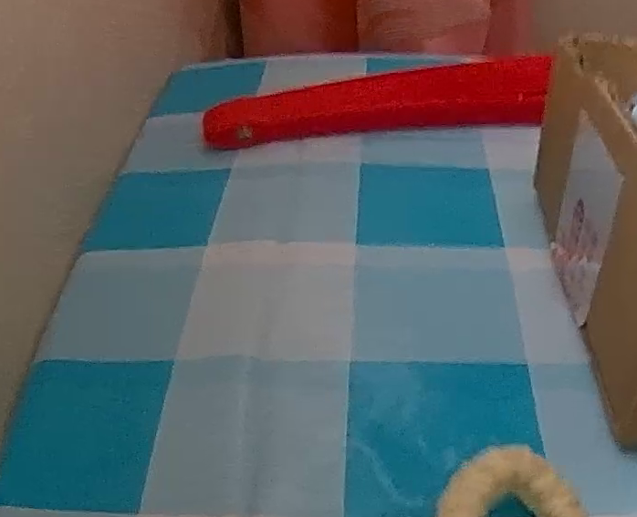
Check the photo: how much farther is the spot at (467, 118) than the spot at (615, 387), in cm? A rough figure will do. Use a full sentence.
The spot at (467, 118) is more remote from the camera than the spot at (615, 387) by 14 cm.
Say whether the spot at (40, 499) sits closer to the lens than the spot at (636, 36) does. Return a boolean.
True
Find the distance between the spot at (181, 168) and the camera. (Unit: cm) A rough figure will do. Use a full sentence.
The spot at (181, 168) lies at roughly 30 cm from the camera.
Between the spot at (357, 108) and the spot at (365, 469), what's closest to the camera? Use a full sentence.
Between the spot at (357, 108) and the spot at (365, 469), the one that comes first in depth is the spot at (365, 469).
